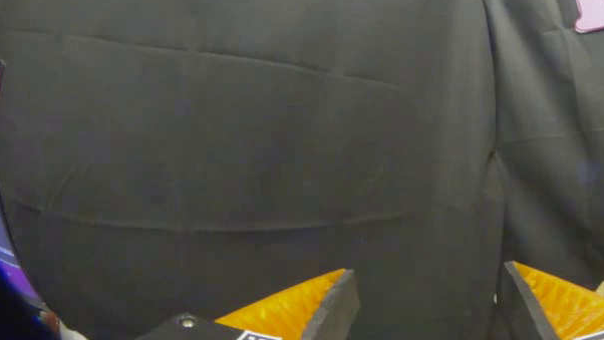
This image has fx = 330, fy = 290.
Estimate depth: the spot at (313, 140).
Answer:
approx. 0.701 m
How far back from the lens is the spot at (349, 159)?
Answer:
approx. 0.736 m
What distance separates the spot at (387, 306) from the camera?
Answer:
approx. 0.743 m
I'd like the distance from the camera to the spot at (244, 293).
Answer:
approx. 0.615 m
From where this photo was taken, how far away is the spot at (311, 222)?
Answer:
approx. 0.684 m
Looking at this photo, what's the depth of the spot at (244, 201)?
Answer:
approx. 0.631 m
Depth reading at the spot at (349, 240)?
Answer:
approx. 0.716 m
